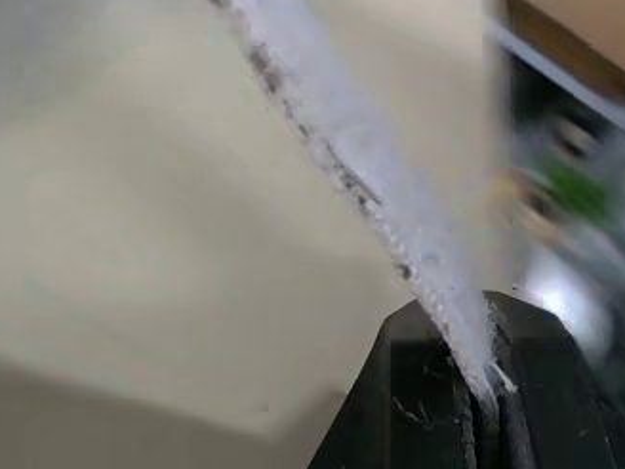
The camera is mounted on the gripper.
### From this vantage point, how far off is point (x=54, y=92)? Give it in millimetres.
Its depth is about 112 millimetres.

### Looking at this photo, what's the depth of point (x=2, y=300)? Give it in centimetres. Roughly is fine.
Point (x=2, y=300) sits about 9 centimetres away.

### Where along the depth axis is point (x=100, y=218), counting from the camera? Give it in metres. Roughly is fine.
About 0.10 metres.

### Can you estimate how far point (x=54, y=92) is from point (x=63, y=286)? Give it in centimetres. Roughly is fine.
Somewhere around 3 centimetres.

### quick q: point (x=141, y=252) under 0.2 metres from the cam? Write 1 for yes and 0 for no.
1

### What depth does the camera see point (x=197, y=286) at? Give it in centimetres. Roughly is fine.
Maybe 10 centimetres.

